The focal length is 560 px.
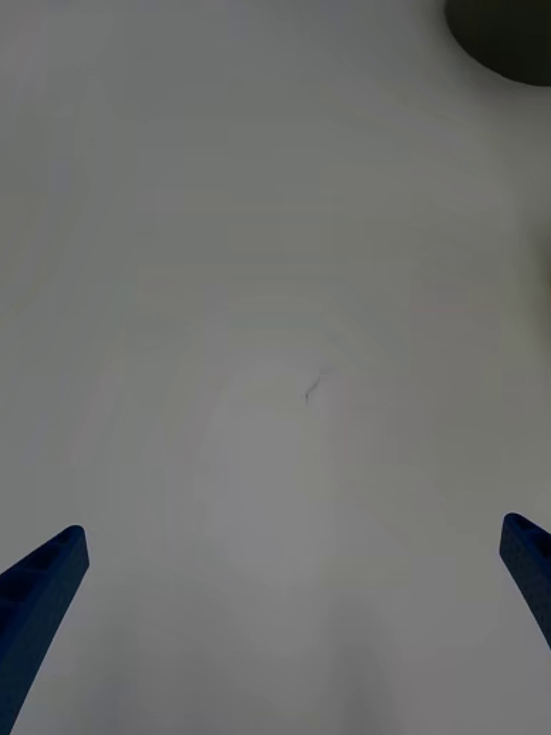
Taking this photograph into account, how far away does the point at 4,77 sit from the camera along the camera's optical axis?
0.433 m

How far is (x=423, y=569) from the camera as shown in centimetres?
31.7

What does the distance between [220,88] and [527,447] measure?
35.6 cm

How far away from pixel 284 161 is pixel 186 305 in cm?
14.4

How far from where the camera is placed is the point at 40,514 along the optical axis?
308 millimetres

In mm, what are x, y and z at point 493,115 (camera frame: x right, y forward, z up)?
(187, 475, 217)

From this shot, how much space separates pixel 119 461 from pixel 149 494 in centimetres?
2.6

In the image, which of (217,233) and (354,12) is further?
(354,12)

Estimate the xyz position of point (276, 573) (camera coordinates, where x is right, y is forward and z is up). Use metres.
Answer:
(0.000, 0.308, -0.115)

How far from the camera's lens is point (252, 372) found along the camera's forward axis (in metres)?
0.355

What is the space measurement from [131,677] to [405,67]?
502mm

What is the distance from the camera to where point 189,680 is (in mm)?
284

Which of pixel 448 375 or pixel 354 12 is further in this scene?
pixel 354 12

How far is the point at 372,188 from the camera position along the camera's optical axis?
0.426 m

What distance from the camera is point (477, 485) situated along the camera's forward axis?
0.342 m

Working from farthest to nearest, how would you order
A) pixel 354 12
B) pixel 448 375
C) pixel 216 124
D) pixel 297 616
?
1. pixel 354 12
2. pixel 216 124
3. pixel 448 375
4. pixel 297 616

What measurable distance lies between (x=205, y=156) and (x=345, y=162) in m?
0.107

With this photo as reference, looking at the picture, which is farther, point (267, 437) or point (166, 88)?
point (166, 88)

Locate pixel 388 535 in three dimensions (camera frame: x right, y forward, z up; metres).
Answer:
(0.066, 0.323, -0.099)

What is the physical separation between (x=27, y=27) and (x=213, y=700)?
0.504 meters

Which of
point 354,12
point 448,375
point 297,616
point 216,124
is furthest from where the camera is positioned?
point 354,12

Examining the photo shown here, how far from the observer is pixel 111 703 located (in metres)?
0.276

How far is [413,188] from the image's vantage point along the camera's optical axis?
1.414 feet
